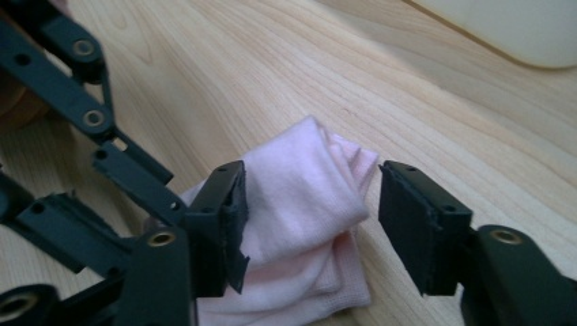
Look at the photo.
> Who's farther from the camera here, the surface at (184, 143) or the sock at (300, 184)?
The surface at (184, 143)
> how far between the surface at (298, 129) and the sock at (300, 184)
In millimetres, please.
18 mm
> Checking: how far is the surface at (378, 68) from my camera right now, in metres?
0.162 m
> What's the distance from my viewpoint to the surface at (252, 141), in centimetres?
14.7 cm
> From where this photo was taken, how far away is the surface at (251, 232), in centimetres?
9.0 cm
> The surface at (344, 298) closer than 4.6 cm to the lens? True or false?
False
